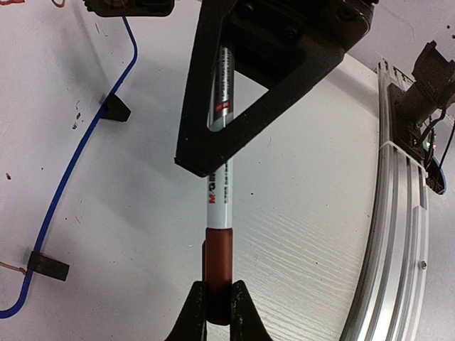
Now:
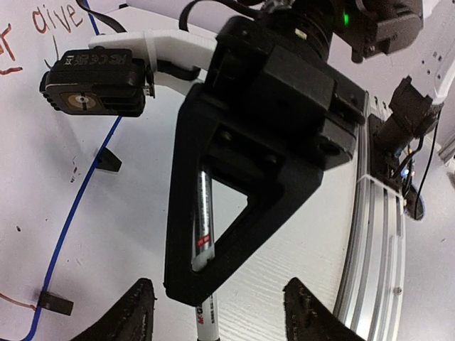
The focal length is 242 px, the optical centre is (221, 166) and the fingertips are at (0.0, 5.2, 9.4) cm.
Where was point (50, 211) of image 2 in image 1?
[48, 159]
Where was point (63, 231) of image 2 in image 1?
[61, 185]
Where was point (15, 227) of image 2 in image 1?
[4, 174]
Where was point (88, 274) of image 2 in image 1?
[88, 234]
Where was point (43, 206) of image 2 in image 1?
[39, 152]
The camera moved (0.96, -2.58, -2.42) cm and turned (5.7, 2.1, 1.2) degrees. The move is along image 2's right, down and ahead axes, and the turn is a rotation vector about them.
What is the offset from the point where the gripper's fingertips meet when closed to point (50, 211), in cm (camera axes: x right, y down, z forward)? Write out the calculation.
Match in image 1: (48, 159)
Lens distortion: too large to triangulate
Depth ≈ 16.6 cm
Right of the camera ≈ -14.3 cm
Down from the camera ≈ 3.8 cm
Offset = (right, down, depth) - fingertips = (-14.3, 3.8, 16.6) - (0.0, 5.2, 9.4) = (-14.3, -1.4, 7.2) cm
Between the fingers? no
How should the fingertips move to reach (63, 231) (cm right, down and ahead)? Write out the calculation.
Match in image 1: (61, 185)
Lens distortion: too large to triangulate
Depth ≈ 17.9 cm
Right of the camera ≈ -14.0 cm
Down from the camera ≈ 5.9 cm
Offset = (right, down, depth) - fingertips = (-14.0, 5.9, 17.9) - (0.0, 5.2, 9.4) = (-14.0, 0.7, 8.5) cm
Between the fingers? no
